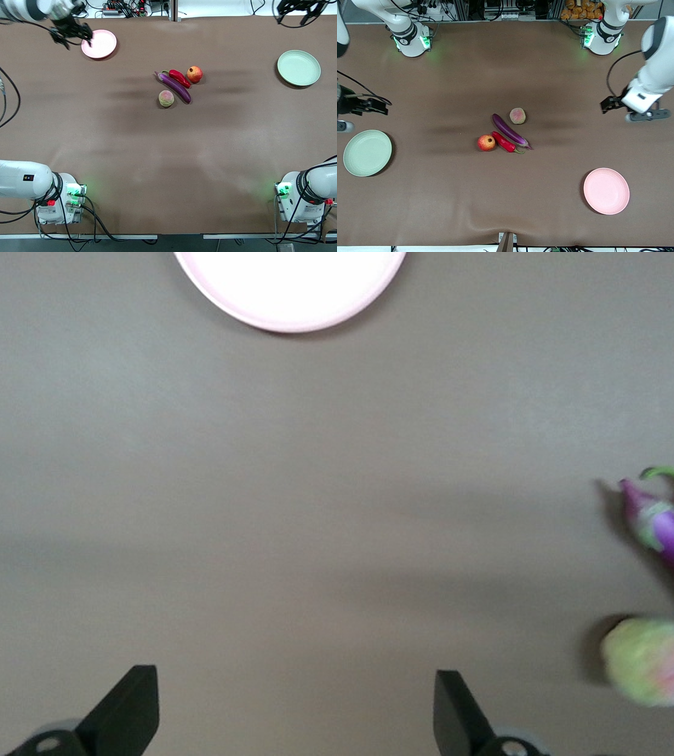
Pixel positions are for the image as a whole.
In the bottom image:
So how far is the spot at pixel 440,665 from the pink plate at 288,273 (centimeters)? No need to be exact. about 39 cm
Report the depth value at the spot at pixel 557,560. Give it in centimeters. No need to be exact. about 45 cm
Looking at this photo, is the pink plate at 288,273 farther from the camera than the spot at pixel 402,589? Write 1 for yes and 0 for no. 0
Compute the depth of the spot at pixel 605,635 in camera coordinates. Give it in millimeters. about 464 mm
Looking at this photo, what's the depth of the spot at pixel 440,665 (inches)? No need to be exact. about 18 in
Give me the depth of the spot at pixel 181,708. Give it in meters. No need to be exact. about 0.46 m
